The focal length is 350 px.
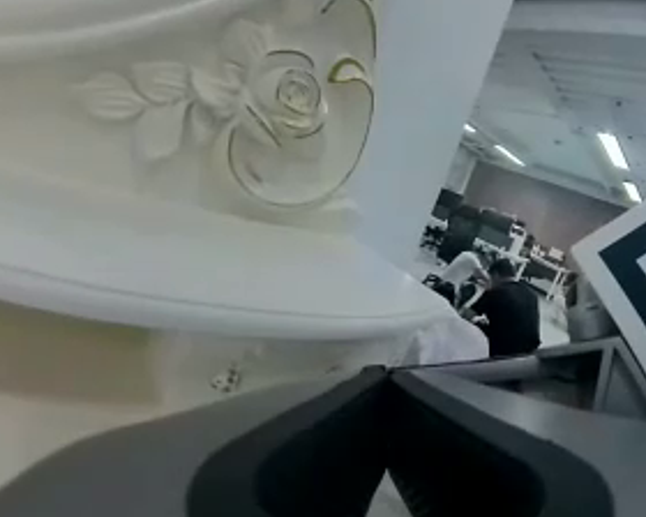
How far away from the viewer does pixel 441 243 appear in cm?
491.3

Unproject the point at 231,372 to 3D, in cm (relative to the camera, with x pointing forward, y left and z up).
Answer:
(17.5, 4.6, -5.7)

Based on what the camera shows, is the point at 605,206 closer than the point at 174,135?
No

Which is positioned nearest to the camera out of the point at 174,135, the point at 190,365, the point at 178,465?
the point at 178,465

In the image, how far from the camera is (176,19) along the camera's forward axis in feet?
0.577

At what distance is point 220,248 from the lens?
205 millimetres

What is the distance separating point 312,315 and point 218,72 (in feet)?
0.561

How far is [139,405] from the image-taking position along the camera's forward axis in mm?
196

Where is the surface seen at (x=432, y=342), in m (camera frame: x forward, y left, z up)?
(0.274, -0.087, -0.071)

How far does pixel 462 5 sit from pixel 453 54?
0.061m

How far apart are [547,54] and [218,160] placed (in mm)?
3626

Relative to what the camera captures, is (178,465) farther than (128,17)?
No

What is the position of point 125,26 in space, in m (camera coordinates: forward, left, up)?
(0.164, 0.119, 0.126)

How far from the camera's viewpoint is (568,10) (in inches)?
69.13

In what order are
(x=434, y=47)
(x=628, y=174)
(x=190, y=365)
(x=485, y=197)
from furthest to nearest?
1. (x=485, y=197)
2. (x=628, y=174)
3. (x=434, y=47)
4. (x=190, y=365)

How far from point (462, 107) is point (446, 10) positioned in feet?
0.415

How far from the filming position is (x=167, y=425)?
78 millimetres

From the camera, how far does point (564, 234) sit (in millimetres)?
4373

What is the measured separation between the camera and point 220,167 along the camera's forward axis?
242mm

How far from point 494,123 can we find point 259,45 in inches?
199.39

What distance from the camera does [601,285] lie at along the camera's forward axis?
85 millimetres

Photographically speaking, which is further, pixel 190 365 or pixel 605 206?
pixel 605 206

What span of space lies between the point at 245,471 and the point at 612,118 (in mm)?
4745
